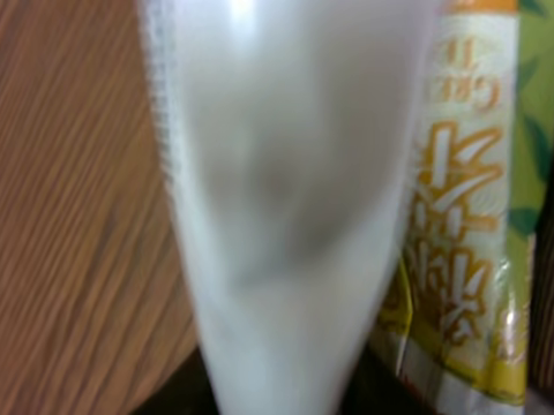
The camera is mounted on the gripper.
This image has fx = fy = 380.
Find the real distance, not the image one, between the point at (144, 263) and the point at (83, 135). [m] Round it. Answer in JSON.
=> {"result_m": 0.06}
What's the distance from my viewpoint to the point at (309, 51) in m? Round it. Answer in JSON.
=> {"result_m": 0.12}
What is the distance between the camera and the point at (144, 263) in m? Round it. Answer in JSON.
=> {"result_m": 0.15}
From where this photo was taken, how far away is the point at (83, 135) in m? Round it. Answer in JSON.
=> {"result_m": 0.16}
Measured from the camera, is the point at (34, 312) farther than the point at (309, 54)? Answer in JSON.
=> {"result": true}
